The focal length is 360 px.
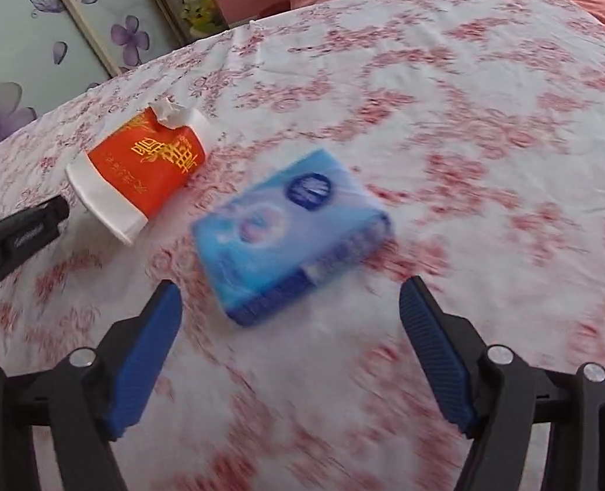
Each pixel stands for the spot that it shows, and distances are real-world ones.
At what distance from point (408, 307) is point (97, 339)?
15.3 centimetres

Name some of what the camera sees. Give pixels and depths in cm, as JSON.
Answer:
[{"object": "blue tissue pack", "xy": [294, 225], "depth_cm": 14.1}]

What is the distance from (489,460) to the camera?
4.9 centimetres

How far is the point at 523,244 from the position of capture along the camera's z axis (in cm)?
12.6

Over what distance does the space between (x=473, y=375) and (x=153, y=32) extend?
222.2cm

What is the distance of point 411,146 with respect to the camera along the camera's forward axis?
17.0 cm

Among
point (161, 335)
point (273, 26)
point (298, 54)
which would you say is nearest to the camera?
point (161, 335)

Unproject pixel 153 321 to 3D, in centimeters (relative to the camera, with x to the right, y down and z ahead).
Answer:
(-4.2, 2.3, 9.5)

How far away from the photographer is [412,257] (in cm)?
14.0

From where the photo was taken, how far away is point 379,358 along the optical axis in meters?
0.12

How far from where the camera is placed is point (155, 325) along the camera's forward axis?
9.5 cm

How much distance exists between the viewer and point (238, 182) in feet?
0.63

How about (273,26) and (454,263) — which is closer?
(454,263)

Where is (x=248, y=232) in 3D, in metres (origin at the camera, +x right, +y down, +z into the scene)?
(-0.022, -0.005, 0.145)

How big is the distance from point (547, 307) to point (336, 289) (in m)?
0.08

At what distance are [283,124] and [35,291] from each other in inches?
8.10

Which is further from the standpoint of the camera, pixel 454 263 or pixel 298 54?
pixel 298 54

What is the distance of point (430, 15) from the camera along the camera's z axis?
9.24 inches
